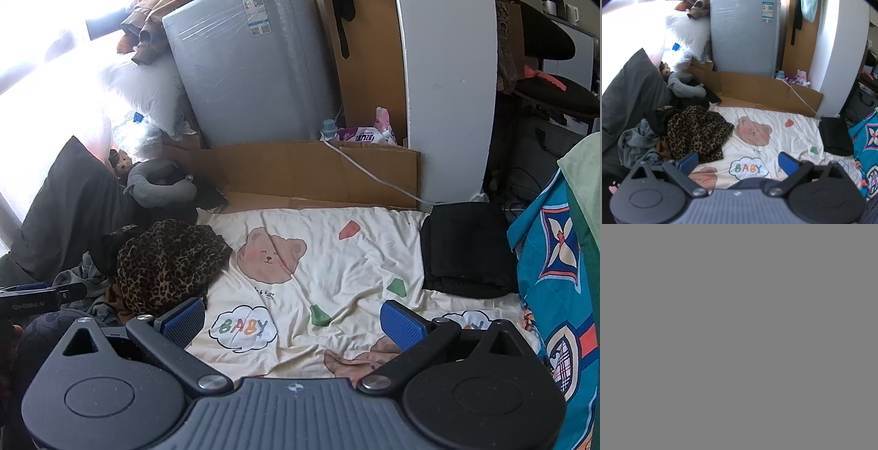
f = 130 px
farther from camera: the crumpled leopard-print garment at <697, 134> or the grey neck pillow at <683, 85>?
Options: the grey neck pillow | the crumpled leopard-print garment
the grey neck pillow
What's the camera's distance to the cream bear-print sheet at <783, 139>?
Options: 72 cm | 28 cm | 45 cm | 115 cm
72 cm
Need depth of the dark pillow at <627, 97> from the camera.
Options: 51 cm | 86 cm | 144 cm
51 cm
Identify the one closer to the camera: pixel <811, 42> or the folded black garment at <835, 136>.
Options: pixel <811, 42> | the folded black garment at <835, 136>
the folded black garment at <835, 136>
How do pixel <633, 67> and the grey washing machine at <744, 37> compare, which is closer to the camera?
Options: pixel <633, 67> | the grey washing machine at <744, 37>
pixel <633, 67>
